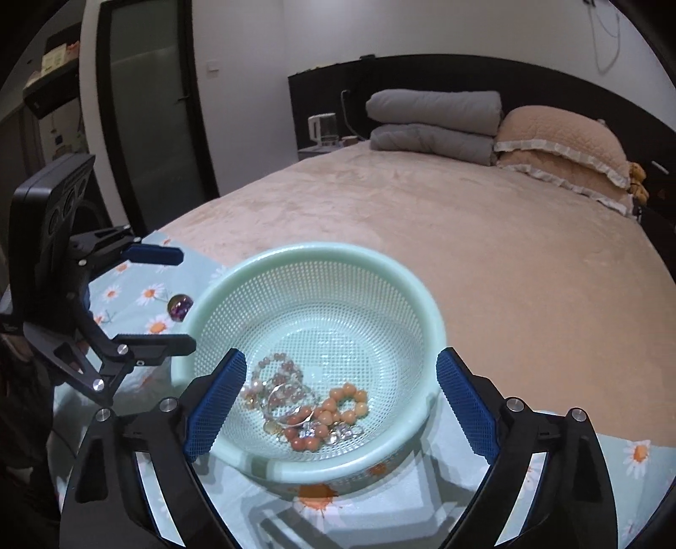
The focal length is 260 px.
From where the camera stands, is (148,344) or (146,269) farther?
(146,269)

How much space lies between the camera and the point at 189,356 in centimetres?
17.6

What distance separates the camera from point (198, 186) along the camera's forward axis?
5.037 feet

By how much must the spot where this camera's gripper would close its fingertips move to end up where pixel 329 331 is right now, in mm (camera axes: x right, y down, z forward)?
(-8, 16, 135)

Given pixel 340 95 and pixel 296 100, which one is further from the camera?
pixel 296 100

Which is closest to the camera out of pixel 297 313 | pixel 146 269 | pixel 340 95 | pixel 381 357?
pixel 381 357

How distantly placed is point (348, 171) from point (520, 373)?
0.763 meters

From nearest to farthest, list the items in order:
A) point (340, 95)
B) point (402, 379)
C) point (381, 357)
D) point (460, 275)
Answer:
point (402, 379) < point (381, 357) < point (460, 275) < point (340, 95)

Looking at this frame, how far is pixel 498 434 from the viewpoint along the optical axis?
0.057 meters

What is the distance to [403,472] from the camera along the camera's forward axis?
0.154m

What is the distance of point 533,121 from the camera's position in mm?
684

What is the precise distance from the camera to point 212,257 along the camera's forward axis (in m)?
0.428

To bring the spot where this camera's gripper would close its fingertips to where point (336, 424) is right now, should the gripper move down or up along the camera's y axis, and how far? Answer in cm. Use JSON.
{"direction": "down", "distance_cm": 7.9}

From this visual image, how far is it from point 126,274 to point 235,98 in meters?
1.678

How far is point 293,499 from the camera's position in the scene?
0.143 meters

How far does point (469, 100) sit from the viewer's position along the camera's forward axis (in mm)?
780

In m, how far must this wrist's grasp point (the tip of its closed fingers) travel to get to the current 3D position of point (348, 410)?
0.095

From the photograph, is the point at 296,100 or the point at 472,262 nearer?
the point at 472,262

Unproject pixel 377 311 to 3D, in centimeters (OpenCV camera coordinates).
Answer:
(3.9, 2.9, 25.0)

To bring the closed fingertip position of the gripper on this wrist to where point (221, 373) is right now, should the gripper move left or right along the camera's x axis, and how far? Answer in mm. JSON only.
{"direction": "left", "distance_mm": 45}

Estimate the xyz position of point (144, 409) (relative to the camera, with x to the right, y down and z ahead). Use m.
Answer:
(-0.205, 0.137, 0.196)

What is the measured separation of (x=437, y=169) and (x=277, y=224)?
603 mm

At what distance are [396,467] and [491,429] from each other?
0.452 ft

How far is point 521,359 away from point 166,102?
1.976 m

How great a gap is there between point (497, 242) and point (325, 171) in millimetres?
624

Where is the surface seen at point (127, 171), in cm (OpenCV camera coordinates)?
(-127.8, -67.0, 109.1)

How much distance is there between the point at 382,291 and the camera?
233mm
